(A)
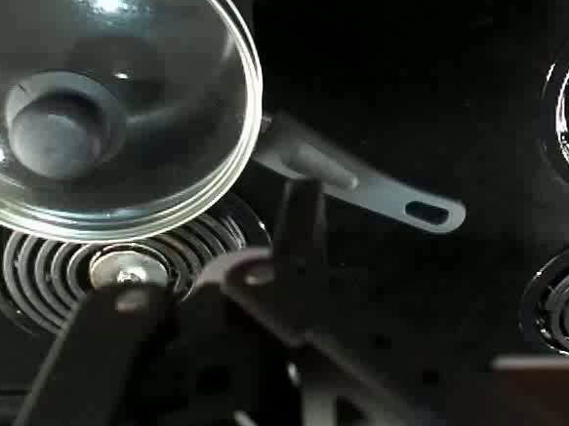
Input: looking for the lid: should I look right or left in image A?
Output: left
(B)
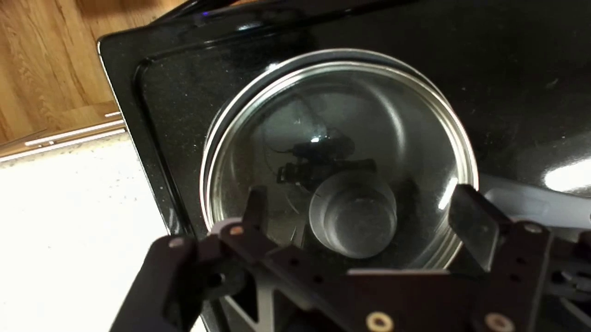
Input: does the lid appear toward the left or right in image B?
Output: right
